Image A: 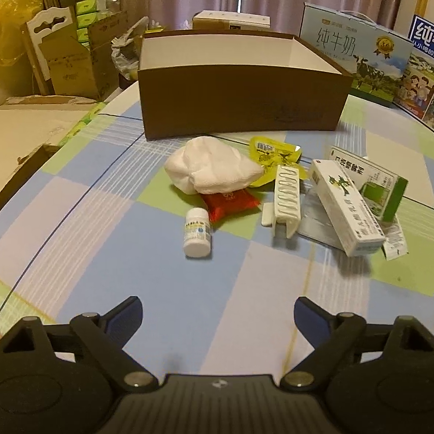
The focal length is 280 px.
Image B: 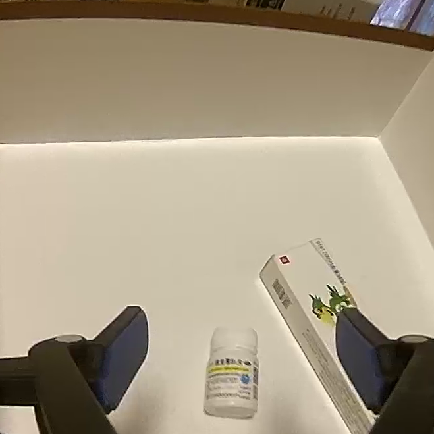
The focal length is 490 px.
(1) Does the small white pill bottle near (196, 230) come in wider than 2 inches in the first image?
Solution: no
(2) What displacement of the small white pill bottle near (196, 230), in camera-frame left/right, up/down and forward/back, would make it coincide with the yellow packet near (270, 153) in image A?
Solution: right: 3.8 inches, up: 4.5 inches, forward: 4.5 inches
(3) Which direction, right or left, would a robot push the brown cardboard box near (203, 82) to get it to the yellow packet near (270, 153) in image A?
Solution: right
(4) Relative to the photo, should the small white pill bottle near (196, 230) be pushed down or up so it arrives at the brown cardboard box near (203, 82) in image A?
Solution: up
